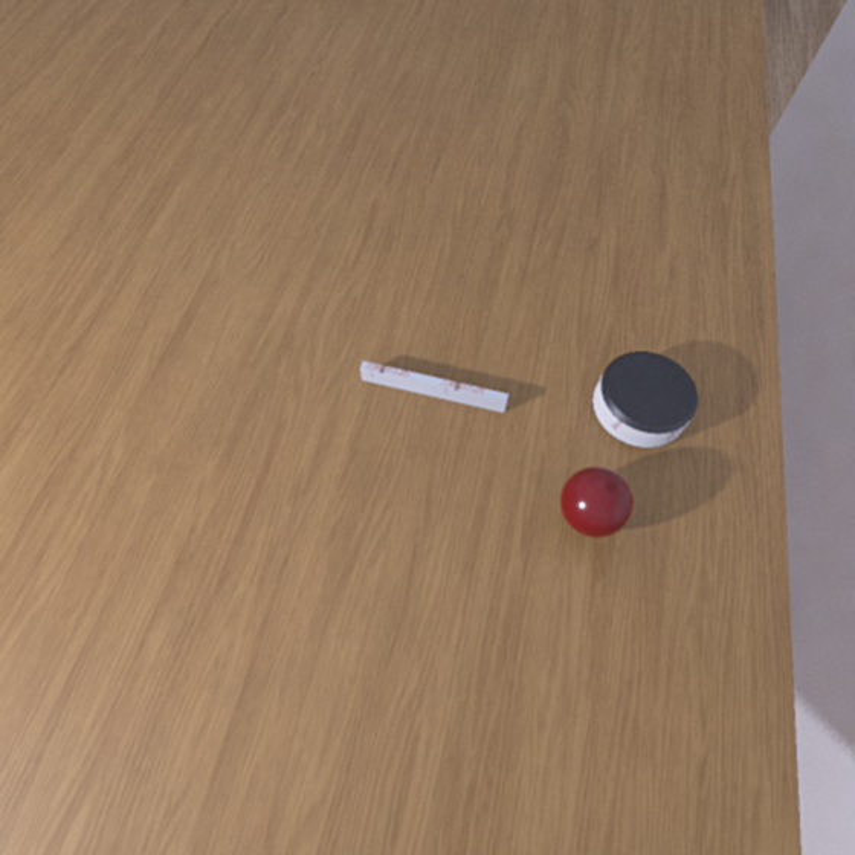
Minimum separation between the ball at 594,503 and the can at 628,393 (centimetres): 4.9
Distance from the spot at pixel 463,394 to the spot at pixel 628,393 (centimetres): 14.4
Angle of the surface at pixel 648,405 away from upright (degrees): 90
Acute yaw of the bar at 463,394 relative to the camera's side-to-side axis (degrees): 15
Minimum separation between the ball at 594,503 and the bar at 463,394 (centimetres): 8.9
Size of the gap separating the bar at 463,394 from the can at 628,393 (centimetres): 8.0
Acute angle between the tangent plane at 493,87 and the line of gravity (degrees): 90
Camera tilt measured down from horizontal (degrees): 62
